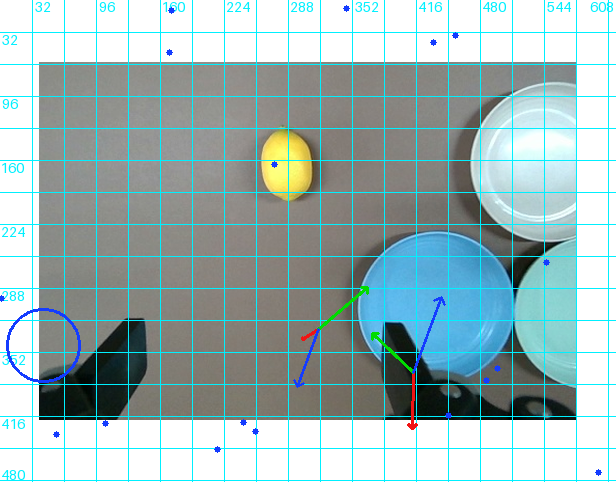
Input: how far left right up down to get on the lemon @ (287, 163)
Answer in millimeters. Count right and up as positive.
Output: [6, 66]
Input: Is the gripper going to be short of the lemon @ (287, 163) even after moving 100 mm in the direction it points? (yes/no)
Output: Yes
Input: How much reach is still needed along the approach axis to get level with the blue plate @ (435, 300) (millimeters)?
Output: 352
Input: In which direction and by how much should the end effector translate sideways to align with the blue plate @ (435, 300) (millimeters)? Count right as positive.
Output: 200
